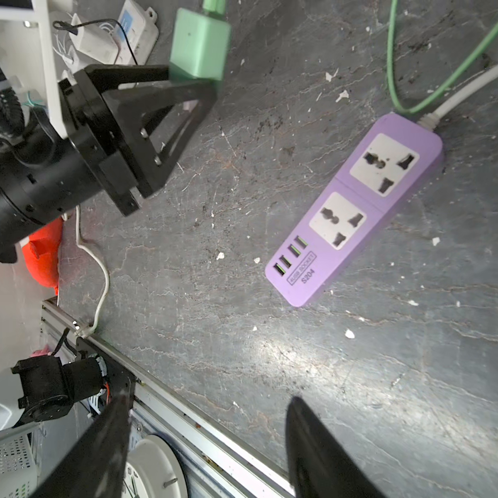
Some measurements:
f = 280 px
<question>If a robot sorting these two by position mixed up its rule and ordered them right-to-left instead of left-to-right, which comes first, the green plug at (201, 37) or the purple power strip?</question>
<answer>the purple power strip</answer>
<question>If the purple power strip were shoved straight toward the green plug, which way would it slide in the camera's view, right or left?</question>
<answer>left</answer>
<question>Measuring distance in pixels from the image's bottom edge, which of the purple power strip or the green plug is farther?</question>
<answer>the green plug</answer>
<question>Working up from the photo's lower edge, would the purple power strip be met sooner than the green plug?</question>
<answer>yes</answer>
